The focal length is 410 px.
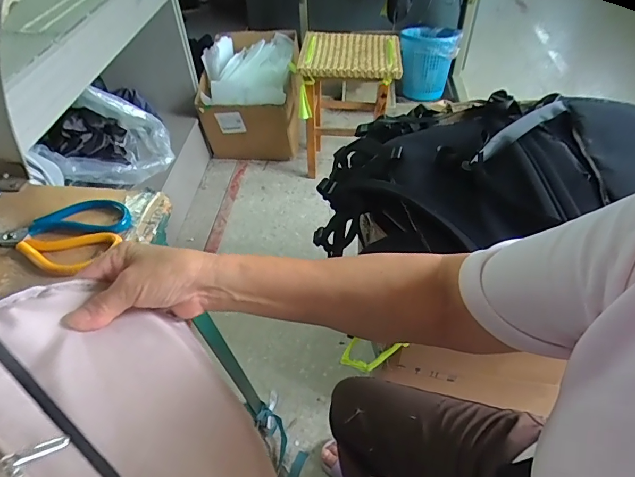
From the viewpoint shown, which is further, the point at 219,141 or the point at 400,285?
the point at 219,141

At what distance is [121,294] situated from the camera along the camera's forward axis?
31.1cm

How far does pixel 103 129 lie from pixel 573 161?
112.3cm

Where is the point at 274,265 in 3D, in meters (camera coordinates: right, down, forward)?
(-0.036, 0.023, 0.343)

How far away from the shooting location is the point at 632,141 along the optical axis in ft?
2.127

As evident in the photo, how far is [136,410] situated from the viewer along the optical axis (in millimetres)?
279

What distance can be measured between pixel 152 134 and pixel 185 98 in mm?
440

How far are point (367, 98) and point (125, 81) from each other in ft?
3.317

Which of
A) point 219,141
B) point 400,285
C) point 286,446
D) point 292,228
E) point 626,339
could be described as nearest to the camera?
point 626,339

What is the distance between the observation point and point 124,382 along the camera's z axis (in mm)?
286

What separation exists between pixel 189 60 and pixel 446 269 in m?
1.440

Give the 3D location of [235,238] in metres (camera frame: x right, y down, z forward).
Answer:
(-0.292, -0.001, 1.479)

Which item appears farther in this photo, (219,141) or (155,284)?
(219,141)

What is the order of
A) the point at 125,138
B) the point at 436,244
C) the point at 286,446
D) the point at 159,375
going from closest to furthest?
1. the point at 159,375
2. the point at 436,244
3. the point at 286,446
4. the point at 125,138

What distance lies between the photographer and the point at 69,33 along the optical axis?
33.75 inches

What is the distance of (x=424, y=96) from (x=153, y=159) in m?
1.253

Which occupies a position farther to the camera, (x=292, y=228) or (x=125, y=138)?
(x=292, y=228)

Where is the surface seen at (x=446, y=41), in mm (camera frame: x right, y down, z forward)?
(483, -735, 1541)

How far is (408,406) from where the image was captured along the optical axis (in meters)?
0.577

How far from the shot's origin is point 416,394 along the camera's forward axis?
595 millimetres

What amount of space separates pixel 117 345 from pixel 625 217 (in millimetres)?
334

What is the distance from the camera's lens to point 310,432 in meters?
1.029

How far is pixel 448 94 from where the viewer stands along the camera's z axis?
196.5cm
